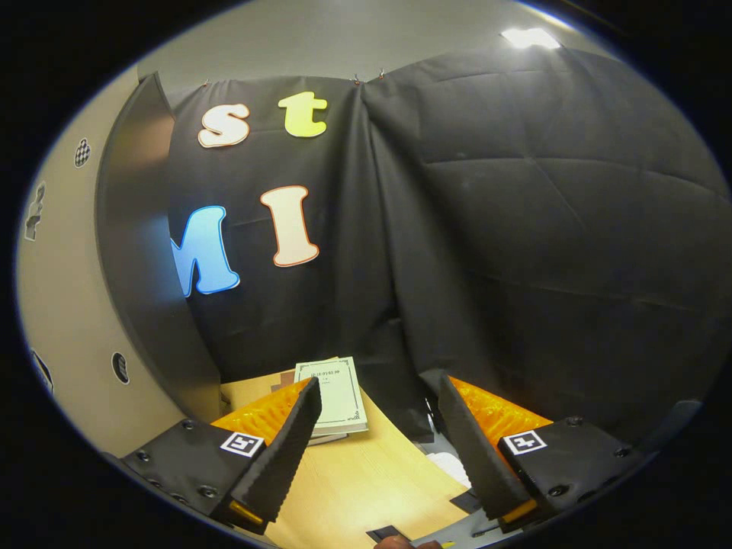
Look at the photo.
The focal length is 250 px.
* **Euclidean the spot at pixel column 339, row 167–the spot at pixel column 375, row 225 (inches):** 12.2
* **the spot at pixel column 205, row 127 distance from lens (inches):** 21.9
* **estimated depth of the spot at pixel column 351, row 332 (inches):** 36.8
